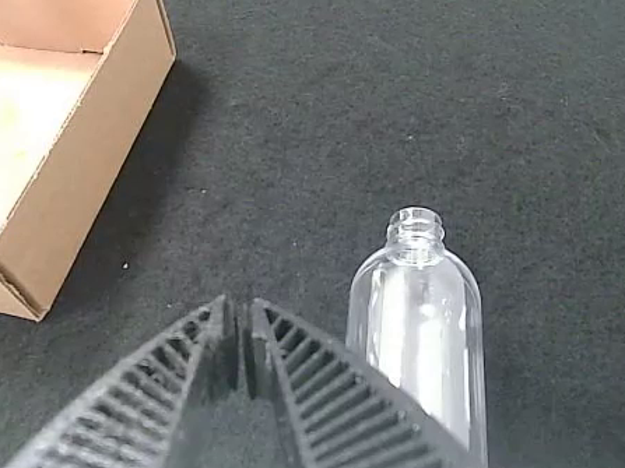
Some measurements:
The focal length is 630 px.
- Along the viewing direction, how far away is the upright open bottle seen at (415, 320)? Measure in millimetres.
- Approximately 191 millimetres
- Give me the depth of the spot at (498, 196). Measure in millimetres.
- Approximately 256 millimetres
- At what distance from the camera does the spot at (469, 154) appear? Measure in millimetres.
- Approximately 269 millimetres
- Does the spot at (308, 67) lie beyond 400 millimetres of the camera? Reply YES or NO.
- NO
